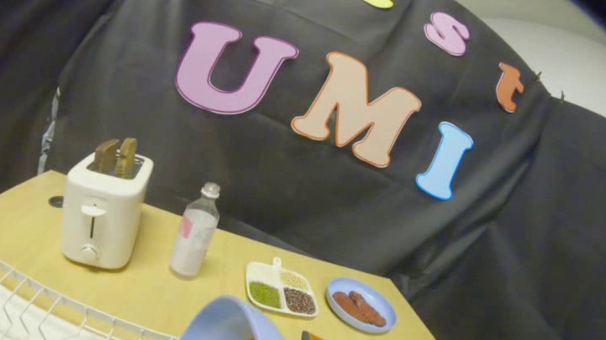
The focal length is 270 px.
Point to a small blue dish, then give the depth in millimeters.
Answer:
[362,306], 526 millimeters

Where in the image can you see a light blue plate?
(217,337)

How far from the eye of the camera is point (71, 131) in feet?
2.047

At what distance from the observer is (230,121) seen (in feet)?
2.396

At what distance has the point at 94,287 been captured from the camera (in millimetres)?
291

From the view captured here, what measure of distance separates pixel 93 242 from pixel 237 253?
0.324m

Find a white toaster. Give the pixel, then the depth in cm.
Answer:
(104,211), 31.5 cm

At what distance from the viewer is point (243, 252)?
58.3 cm

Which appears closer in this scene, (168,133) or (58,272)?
(58,272)

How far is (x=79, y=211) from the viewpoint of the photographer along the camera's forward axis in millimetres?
300

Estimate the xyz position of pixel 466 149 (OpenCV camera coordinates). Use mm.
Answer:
(592, -119, 880)

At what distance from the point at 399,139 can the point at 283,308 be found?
0.657 metres

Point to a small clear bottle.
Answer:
(193, 230)

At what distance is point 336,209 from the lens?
827 millimetres

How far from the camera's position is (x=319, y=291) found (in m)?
0.549

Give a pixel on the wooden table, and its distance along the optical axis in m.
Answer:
(151, 286), 0.357 m

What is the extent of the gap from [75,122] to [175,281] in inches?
26.55

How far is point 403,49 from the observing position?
0.776 meters

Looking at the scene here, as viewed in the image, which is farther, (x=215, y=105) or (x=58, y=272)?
(x=215, y=105)

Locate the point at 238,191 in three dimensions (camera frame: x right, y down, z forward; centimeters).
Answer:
(-18.5, 6.7, 76.9)

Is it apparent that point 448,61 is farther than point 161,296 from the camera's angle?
Yes

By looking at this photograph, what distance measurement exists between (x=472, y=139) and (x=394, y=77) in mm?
394
